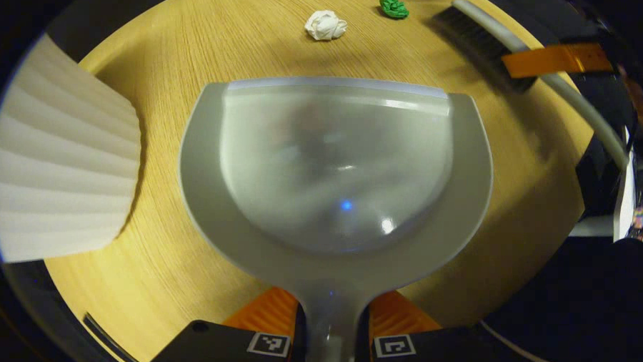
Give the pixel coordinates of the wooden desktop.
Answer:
(193, 38)

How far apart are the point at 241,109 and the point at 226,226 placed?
0.105 m

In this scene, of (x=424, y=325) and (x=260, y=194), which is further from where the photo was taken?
(x=260, y=194)

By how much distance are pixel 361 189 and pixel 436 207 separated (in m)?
0.059

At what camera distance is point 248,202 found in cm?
16.6

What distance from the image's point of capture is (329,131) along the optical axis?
0.169 m

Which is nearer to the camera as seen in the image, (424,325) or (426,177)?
(424,325)

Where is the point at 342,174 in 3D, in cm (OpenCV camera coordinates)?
(1.5, -0.6, 16.7)

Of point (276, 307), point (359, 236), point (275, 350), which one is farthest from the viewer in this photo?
point (359, 236)

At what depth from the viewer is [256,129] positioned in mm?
172

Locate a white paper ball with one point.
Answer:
(324, 25)

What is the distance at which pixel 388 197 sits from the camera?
0.161 metres

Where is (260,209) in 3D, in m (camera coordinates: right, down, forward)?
(-0.046, 0.024, 0.164)

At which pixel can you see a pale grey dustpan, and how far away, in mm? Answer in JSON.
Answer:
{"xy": [336, 167], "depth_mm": 168}

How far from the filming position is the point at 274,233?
6.24 inches

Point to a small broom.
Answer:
(479,38)

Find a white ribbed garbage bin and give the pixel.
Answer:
(61,160)

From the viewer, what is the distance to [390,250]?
0.144 meters

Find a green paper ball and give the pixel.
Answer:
(394, 6)

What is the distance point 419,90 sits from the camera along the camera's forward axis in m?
0.157

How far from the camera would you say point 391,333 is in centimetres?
7.4

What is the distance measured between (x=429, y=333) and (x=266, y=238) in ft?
0.406

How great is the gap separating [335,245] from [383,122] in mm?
109
